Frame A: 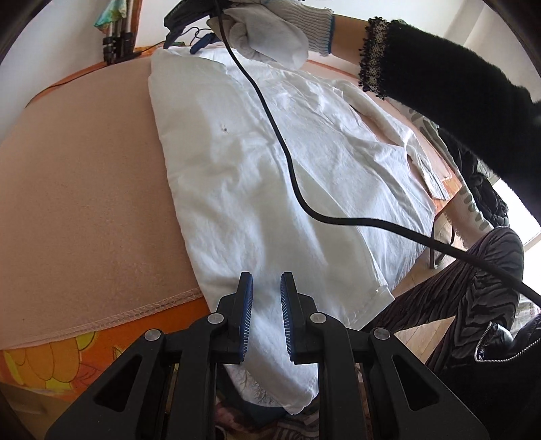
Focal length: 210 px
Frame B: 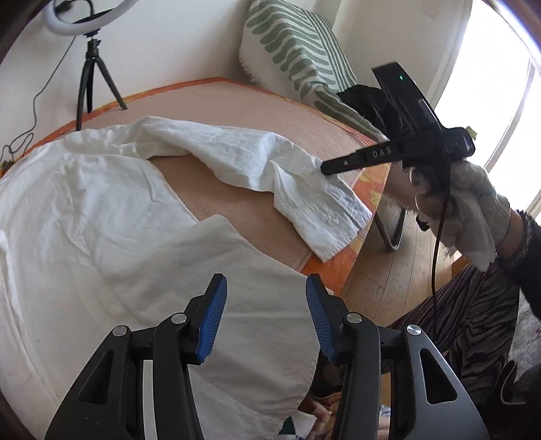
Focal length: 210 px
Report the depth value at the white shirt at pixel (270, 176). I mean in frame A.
The white shirt at pixel (270, 176) sits about 6.4 in away.
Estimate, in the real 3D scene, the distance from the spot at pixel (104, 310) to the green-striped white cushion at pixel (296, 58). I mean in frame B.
~29.1 in
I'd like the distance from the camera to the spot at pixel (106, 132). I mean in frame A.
It's about 6.2 in away.
